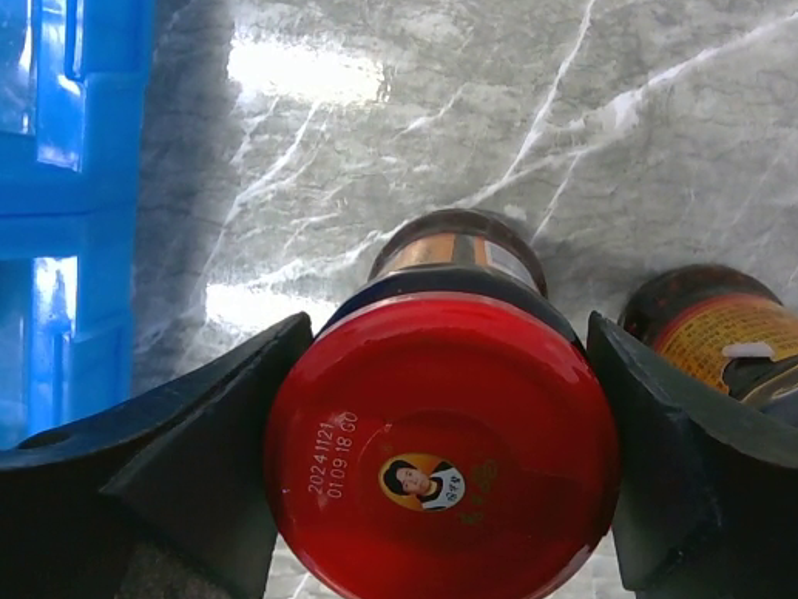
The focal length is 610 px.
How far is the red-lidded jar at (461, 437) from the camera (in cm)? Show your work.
Actual size ≈ 6.2 cm
Edge pixels: (321, 331), (596, 540)
Apparent size = √((596 - 321)² + (540 - 331)²) = 345 px
Distance from the camera = focal length · actual size / apparent size = 610 · 6.2 / 345 = 11.0 cm
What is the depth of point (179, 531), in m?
0.086
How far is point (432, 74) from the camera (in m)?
0.225
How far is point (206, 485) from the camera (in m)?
0.094
